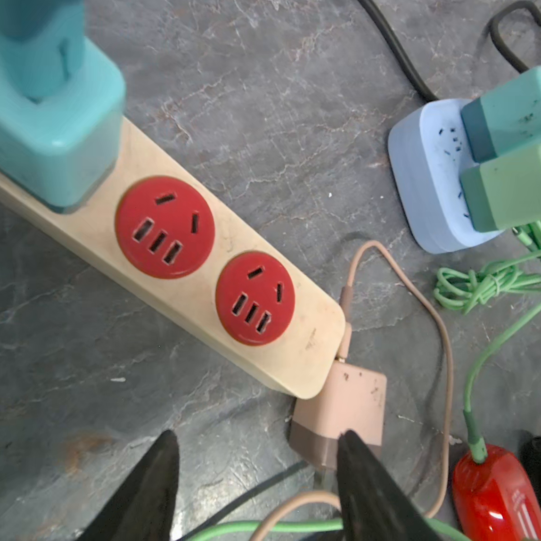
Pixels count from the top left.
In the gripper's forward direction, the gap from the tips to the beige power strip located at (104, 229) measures 4.0 centimeters.
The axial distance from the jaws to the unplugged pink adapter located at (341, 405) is 4.1 centimeters.
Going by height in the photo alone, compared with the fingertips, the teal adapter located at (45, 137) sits higher.
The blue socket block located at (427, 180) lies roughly 18.6 centimeters from the fingertips.
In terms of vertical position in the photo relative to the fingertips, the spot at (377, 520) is further down.
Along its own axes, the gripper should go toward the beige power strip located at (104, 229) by 5.4 centimeters left and 4.8 centimeters up.
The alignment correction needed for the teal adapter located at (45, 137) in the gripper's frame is 4.1 centimeters left and 8.0 centimeters up.
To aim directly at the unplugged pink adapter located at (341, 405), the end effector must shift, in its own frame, down.
